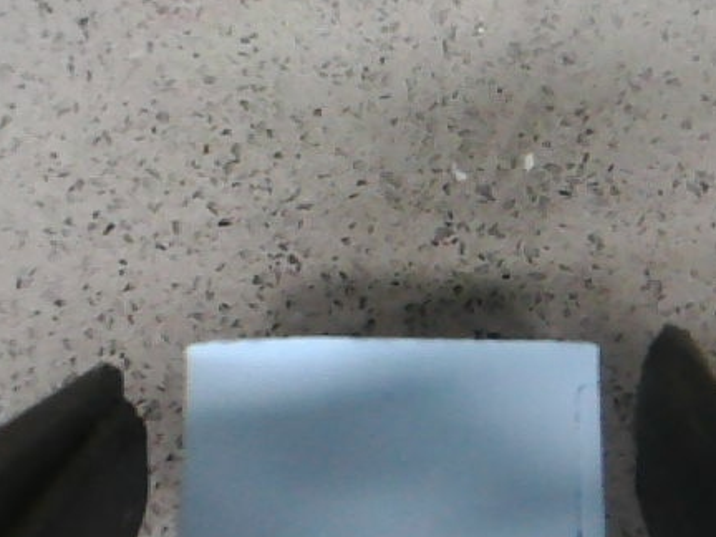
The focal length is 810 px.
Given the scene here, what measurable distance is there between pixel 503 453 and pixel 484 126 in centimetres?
8.9

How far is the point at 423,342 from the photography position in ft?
0.38

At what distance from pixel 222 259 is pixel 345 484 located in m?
0.08

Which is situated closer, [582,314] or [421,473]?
[421,473]

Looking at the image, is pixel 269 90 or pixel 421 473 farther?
pixel 269 90

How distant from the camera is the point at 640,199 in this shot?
0.17 meters

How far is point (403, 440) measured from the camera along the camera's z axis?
0.11 metres

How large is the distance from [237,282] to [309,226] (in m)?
0.02

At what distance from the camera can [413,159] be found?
0.18 metres

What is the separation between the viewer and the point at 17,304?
18.4 centimetres

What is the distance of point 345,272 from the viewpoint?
0.18m

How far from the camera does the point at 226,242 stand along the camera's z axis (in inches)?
7.15

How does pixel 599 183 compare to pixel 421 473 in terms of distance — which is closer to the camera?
pixel 421 473

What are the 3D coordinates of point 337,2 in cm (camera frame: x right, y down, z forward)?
(-0.5, -6.1, 18.7)

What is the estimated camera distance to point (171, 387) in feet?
0.58

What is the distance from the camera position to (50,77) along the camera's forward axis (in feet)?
0.63

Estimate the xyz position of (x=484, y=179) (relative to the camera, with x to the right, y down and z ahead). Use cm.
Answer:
(2.8, -2.0, 17.8)

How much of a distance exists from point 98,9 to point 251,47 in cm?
3.7

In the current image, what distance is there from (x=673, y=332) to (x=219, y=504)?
66mm

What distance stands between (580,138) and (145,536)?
0.13 m

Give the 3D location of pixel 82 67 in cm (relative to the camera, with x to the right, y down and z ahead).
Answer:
(-6.3, -4.6, 19.1)
